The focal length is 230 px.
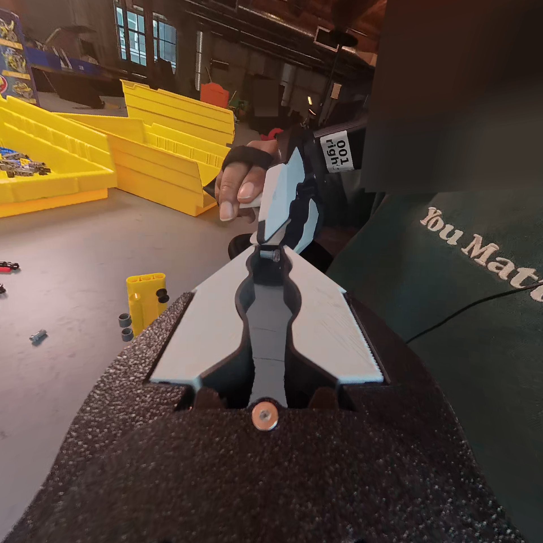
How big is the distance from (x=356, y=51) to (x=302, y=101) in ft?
4.522

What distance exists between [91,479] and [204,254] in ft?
1.050

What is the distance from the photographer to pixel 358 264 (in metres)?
0.266

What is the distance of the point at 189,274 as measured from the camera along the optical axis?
30.3 cm

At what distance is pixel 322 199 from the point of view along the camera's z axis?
0.236 metres

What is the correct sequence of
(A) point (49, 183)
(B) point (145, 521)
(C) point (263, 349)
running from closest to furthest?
(B) point (145, 521), (C) point (263, 349), (A) point (49, 183)

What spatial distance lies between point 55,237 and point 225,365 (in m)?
0.361

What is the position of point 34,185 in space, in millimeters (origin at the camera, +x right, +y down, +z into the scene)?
(-310, -113, 298)

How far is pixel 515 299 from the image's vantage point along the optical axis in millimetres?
131

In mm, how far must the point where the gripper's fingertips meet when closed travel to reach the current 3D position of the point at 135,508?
128

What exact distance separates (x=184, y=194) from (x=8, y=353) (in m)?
0.316

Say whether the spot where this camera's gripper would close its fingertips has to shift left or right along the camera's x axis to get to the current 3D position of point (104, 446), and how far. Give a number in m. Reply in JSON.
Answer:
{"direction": "left", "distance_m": 0.037}

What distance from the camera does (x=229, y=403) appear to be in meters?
0.184

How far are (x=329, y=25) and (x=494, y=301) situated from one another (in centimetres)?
666.8

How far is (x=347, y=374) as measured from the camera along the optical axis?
0.065m

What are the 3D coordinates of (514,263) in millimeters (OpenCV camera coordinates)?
(142, -5, 134)

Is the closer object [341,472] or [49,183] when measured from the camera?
[341,472]

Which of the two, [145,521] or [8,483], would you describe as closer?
[145,521]

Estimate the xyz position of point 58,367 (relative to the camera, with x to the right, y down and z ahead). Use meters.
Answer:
(-0.167, 0.075, 0.178)

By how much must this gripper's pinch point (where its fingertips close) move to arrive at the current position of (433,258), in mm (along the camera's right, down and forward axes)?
(126, 5, 25)

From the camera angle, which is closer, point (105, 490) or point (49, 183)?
point (105, 490)

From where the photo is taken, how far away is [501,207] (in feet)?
0.485

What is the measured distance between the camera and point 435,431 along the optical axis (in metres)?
0.053

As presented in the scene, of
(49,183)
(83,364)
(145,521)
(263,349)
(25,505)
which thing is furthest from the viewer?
(49,183)

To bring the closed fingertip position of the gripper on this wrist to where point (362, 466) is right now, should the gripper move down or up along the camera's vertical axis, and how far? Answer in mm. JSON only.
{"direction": "down", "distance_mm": 53}

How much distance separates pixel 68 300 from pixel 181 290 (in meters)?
0.106

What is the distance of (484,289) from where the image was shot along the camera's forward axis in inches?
5.65
